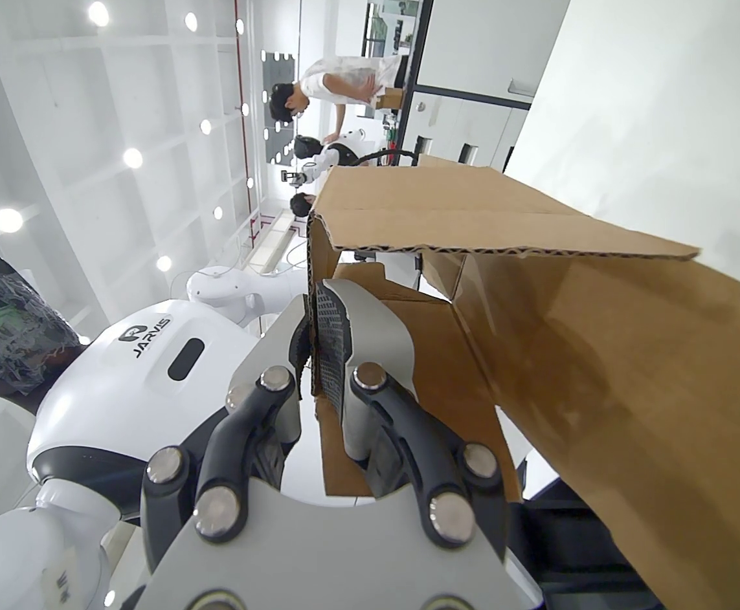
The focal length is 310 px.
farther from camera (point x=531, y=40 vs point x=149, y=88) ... point x=149, y=88
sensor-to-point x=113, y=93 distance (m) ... 3.4
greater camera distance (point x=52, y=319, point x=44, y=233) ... point x=44, y=233
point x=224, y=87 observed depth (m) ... 5.3
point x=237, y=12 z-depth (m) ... 5.2
